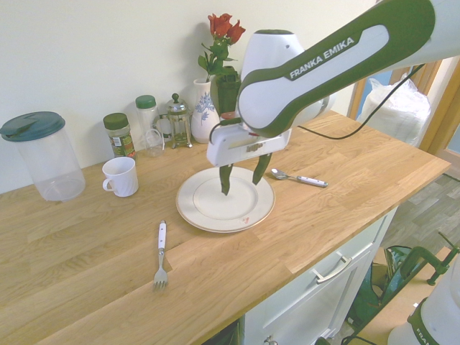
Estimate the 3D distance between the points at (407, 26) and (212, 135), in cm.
34.3
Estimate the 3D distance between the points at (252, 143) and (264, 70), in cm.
21.5
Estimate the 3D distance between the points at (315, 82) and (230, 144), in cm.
24.5
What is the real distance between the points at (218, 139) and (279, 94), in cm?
19.3
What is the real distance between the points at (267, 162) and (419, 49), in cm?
40.8
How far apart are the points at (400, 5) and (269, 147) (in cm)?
37.9
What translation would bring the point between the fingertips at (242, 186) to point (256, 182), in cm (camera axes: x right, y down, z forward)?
3.6, -1.0, 1.4
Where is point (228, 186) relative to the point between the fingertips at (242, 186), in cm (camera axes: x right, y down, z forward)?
-3.5, -0.2, -4.7
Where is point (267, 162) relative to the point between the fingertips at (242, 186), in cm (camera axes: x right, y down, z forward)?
5.8, -5.9, -2.1
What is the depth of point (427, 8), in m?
0.27
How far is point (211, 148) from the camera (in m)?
0.56
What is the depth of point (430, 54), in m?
0.29
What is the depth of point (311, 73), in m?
0.34
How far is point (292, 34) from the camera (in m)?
0.46
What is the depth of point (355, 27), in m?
0.30
